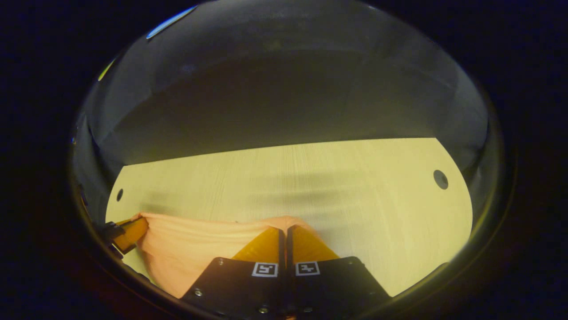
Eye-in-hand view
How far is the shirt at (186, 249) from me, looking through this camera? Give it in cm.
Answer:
Approximately 15.7 centimeters
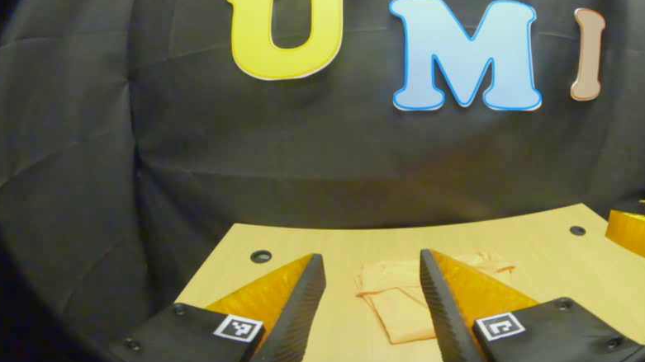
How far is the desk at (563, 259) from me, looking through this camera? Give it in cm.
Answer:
Approximately 39.1 centimeters
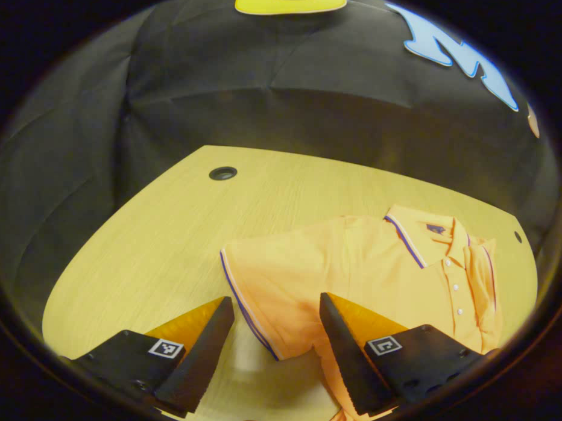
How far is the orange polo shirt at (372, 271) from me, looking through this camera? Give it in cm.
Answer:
Approximately 18.5 centimeters
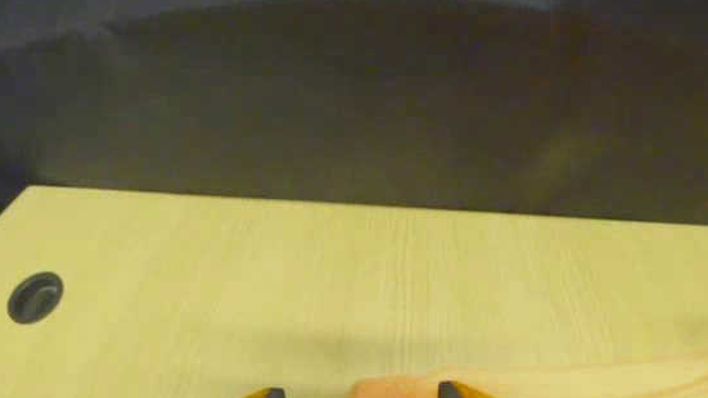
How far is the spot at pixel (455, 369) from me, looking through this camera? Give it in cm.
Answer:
Approximately 21.4 centimeters
